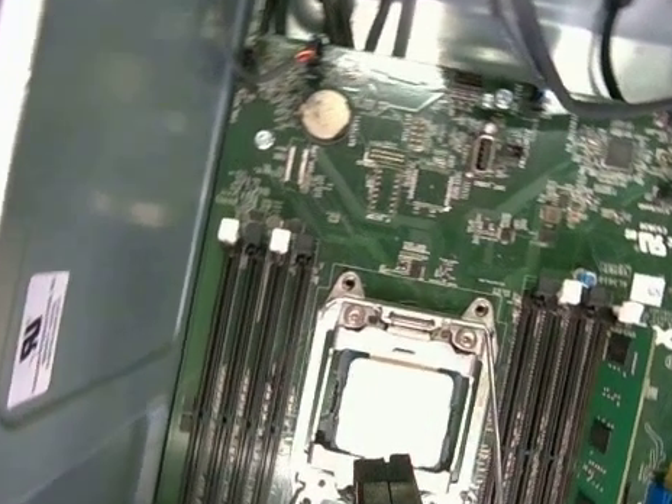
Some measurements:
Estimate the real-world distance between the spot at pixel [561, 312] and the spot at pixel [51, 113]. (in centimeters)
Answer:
about 19.2 cm
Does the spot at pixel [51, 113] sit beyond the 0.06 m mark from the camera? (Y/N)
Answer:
Y
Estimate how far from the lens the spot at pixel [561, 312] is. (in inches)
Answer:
about 9.0 in
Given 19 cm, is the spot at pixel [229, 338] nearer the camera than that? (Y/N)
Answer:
N
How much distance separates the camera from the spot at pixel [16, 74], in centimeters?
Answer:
about 9.2 cm
